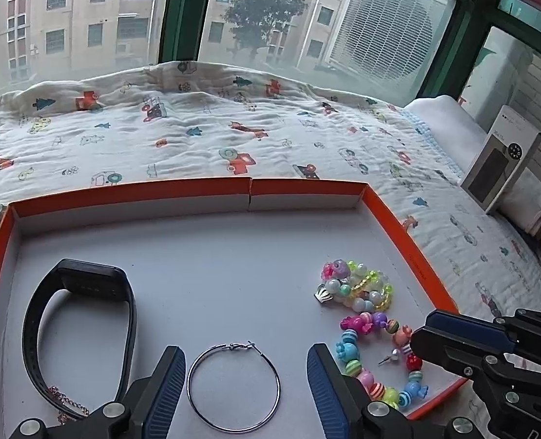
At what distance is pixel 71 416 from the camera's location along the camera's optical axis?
90mm

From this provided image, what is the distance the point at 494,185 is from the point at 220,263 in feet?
1.501

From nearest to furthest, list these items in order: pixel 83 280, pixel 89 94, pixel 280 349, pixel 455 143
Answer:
1. pixel 83 280
2. pixel 280 349
3. pixel 89 94
4. pixel 455 143

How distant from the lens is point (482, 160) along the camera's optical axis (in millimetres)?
403

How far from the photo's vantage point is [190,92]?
36.3 cm

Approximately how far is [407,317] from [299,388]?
108 millimetres

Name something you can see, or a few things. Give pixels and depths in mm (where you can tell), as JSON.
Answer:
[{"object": "bed", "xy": [196, 129], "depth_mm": 321}, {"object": "black watch band", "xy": [76, 323]}, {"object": "silver hoop earring", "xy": [232, 388]}]

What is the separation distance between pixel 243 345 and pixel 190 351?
0.030 meters

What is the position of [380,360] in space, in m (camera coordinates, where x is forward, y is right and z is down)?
(0.169, 0.074, 0.088)

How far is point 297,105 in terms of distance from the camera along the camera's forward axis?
0.454 metres

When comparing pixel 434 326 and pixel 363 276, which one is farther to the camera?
pixel 363 276

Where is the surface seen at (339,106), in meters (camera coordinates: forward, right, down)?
(0.513, 0.127, -0.209)

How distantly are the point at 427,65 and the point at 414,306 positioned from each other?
2.237 feet

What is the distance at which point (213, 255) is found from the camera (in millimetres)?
199

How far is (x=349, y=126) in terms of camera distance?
442mm

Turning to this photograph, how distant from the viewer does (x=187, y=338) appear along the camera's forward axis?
15.0 cm

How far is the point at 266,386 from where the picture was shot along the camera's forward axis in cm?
14.1

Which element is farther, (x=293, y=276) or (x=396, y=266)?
(x=396, y=266)
